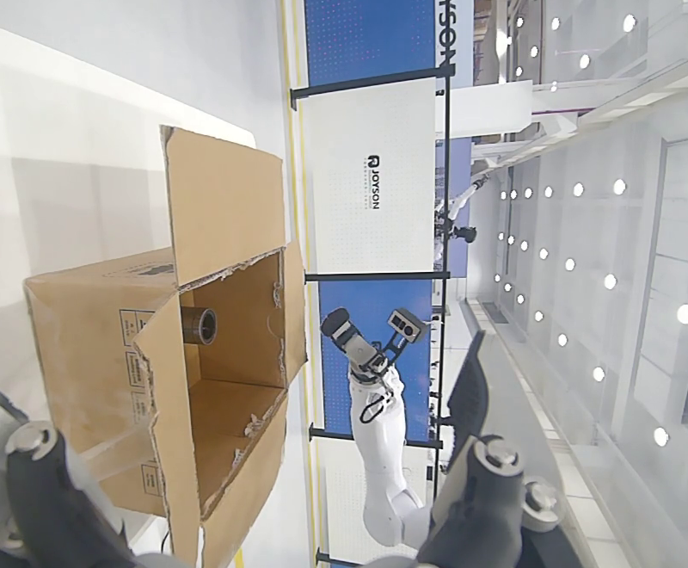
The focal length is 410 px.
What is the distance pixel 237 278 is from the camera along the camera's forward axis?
2.018ft

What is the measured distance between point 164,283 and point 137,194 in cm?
23.6

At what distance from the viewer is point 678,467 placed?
480.2 cm

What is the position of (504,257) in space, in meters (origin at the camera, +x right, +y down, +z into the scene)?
(2.766, -0.442, 7.700)

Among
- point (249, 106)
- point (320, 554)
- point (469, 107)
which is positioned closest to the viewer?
point (249, 106)

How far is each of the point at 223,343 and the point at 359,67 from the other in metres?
3.054

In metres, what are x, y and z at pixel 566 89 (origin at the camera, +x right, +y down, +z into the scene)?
(2.480, -2.179, 5.109)

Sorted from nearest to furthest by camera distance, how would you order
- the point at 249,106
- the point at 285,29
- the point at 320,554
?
1. the point at 249,106
2. the point at 285,29
3. the point at 320,554

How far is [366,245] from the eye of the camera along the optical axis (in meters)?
3.371

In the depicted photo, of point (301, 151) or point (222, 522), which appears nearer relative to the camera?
point (222, 522)

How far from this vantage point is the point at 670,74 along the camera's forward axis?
4347 millimetres

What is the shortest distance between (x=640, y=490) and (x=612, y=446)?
0.675 m

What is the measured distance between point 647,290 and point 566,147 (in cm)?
269.3

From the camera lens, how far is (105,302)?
1.040ft

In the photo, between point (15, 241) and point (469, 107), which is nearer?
point (15, 241)

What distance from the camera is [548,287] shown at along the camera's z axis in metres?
7.443

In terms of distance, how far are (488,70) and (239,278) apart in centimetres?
738.6

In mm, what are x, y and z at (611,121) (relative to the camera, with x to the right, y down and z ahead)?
(3294, -1995, 5646)

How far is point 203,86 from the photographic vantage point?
1950mm

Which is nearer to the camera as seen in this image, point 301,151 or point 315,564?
point 301,151

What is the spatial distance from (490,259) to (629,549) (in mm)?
4613

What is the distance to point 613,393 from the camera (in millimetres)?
5942

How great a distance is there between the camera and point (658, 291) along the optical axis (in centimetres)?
533.5
